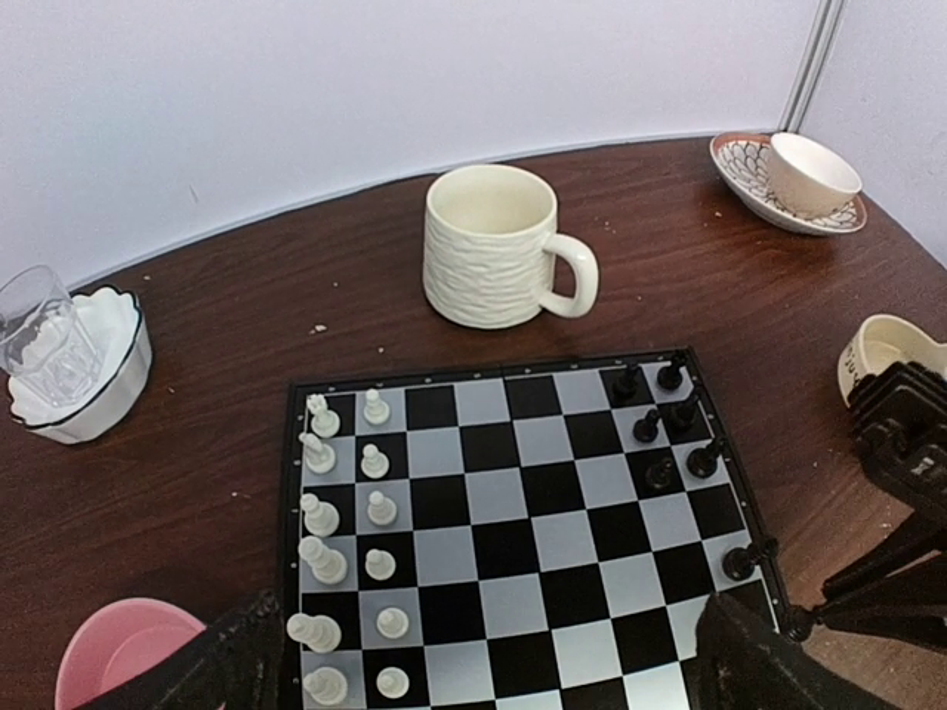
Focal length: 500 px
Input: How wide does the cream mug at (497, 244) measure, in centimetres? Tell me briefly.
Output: The cream mug at (497, 244) is roughly 11.3 cm across.
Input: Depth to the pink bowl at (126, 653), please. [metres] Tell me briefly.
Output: The pink bowl at (126, 653) sits 0.203 m from the camera.
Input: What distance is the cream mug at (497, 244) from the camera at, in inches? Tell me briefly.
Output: The distance from the camera to the cream mug at (497, 244) is 12.1 in.
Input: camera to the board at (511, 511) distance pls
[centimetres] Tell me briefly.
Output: In camera coordinates, the board at (511, 511) has a depth of 26.7 cm.
